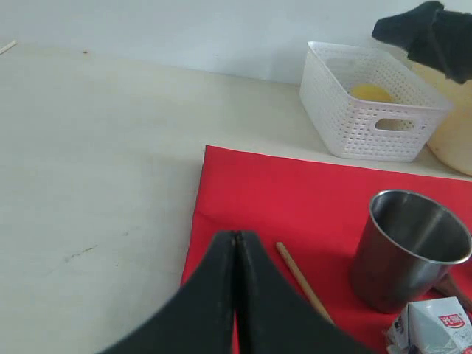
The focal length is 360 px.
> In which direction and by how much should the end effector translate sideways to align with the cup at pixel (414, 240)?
Looks like 0.155 metres to the right.
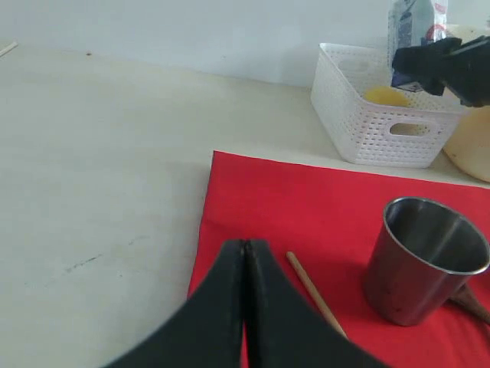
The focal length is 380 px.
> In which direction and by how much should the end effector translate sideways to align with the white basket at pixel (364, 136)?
Looks like 0.146 metres to the right.
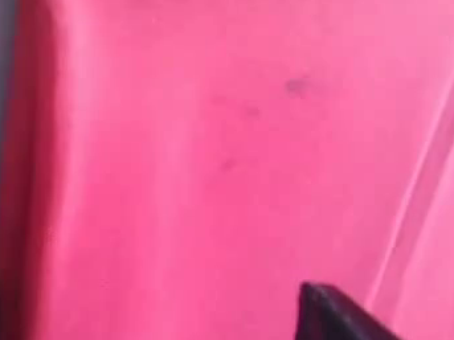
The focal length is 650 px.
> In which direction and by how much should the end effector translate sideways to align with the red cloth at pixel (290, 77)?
Looks like 0.038 metres to the right.
